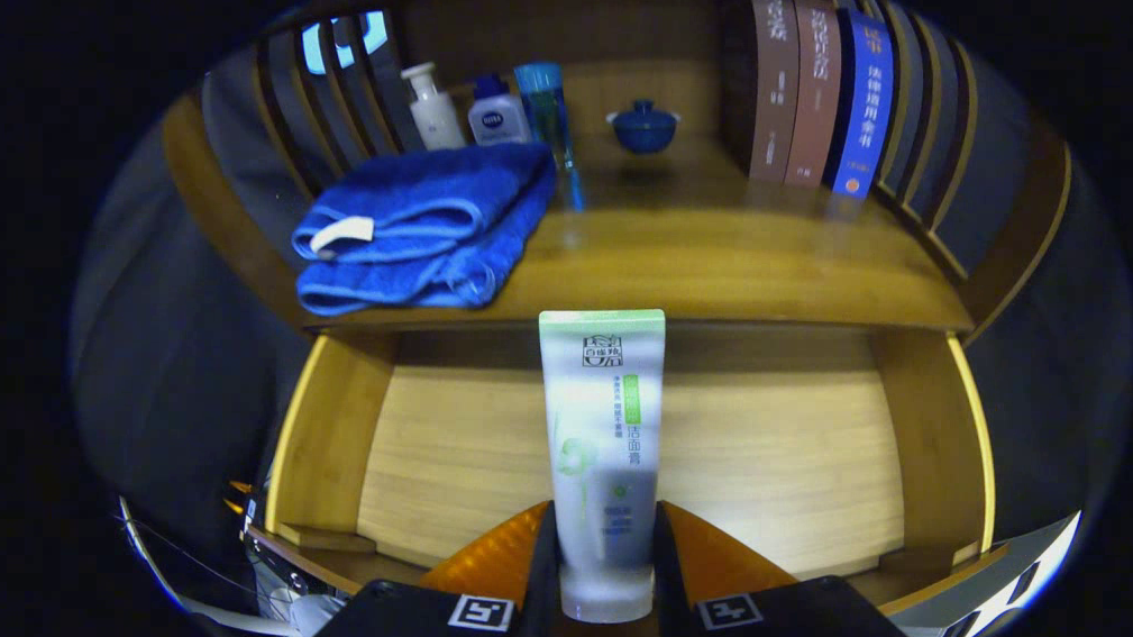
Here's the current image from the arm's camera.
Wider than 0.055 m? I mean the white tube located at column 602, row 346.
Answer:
No.
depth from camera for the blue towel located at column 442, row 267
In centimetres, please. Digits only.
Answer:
20.1
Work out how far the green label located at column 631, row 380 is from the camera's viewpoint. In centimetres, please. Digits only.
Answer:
11.8
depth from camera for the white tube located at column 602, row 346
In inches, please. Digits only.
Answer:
4.6
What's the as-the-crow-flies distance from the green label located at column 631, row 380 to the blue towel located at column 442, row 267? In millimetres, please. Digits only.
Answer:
155
